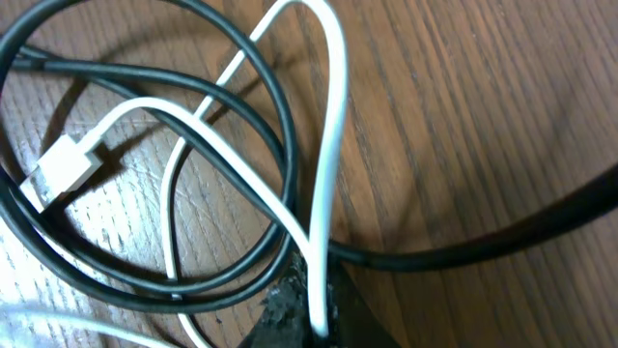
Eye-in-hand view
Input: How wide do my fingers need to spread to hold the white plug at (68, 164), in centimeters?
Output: The real width of the white plug at (68, 164) is roughly 1.5 cm.
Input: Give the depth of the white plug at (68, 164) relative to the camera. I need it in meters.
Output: The z-distance from the camera to the white plug at (68, 164) is 0.104 m.
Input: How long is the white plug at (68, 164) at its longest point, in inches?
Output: The longest side of the white plug at (68, 164) is approximately 1.0 in.
